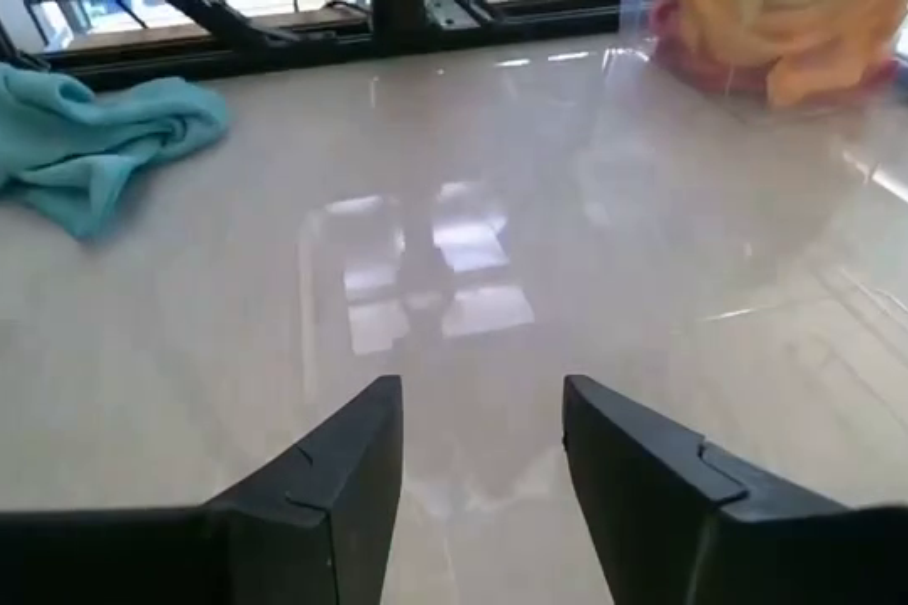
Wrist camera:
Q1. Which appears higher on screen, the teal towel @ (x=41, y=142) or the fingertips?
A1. the teal towel @ (x=41, y=142)

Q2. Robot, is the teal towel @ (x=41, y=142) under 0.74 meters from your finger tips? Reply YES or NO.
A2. YES

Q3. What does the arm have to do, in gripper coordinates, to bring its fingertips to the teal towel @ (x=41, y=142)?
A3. 0.274 meters left; 0.031 meters up; 0.279 meters forward

